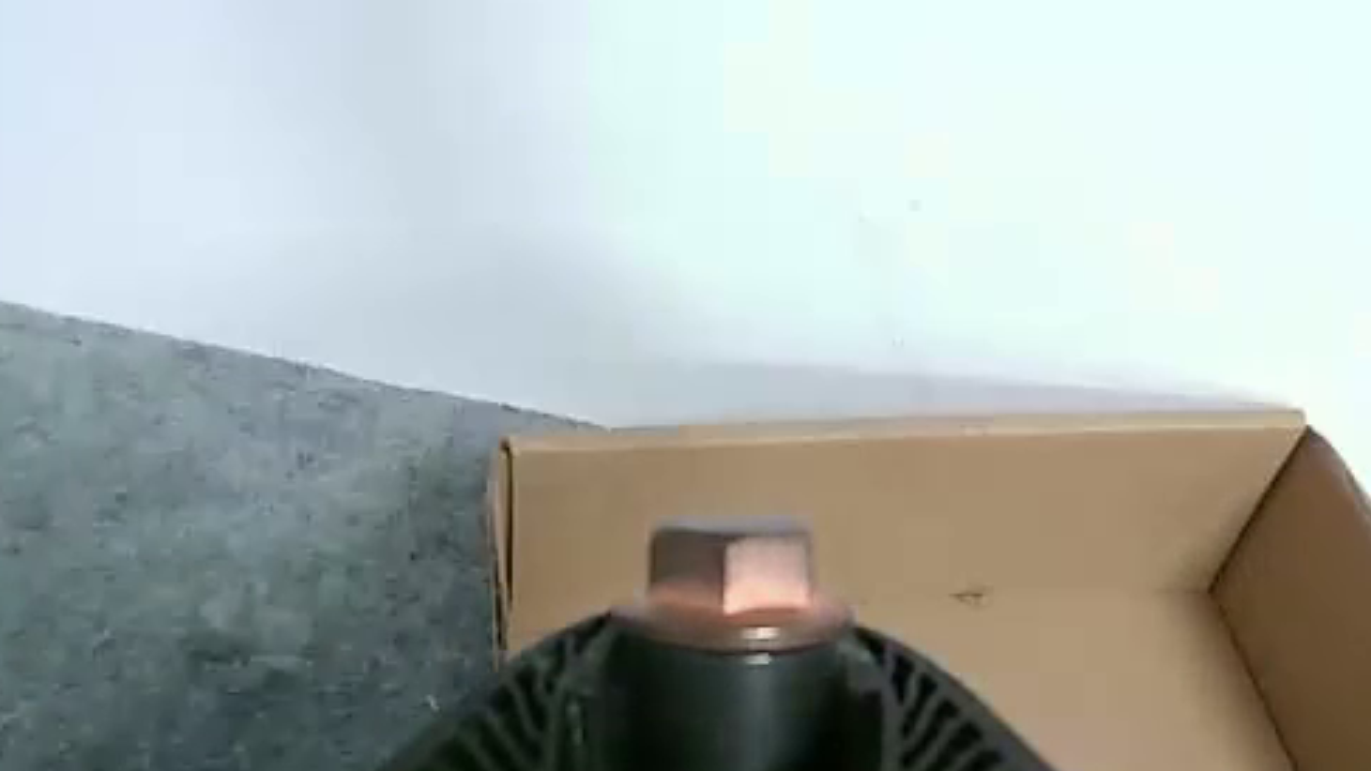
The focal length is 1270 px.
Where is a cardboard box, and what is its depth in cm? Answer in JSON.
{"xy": [1178, 597], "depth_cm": 27.9}
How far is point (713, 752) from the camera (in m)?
0.105
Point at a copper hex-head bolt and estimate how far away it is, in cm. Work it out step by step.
Position in the image: (733, 586)
Edges: (736, 524), (736, 648)
Size in the image = 648 - 524 = 124 px
Actual size ≈ 1.1 cm
Distance = focal length · actual size / size in the image = 1270 · 1.1 / 124 = 11.3 cm
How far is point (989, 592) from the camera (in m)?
0.273
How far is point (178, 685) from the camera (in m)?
0.229
